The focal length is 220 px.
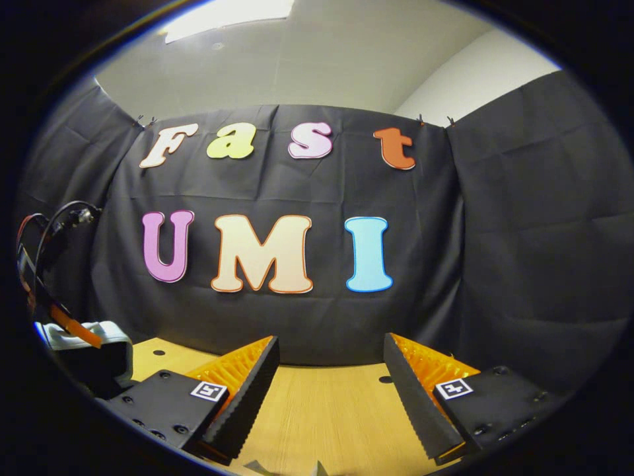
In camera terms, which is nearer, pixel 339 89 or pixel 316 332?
pixel 316 332

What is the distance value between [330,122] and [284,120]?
226 millimetres

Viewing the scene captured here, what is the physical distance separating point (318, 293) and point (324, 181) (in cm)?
47.9

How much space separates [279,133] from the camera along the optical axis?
0.856 meters

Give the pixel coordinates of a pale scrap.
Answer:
[258,467]

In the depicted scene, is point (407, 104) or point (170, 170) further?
point (407, 104)

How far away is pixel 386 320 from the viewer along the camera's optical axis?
697 mm

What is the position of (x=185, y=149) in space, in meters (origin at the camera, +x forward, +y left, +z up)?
(0.808, 0.653, 0.491)

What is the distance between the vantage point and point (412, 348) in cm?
11.6

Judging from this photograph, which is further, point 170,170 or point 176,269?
point 170,170

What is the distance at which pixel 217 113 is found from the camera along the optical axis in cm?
88.4

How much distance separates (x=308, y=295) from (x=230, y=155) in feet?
2.410

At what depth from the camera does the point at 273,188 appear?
0.787 metres

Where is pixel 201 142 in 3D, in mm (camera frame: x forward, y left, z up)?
(823, 571, 527)

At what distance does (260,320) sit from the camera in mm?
665

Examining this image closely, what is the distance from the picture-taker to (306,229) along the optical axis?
0.751m

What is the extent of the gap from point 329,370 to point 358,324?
0.233 metres

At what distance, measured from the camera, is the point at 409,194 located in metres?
0.823
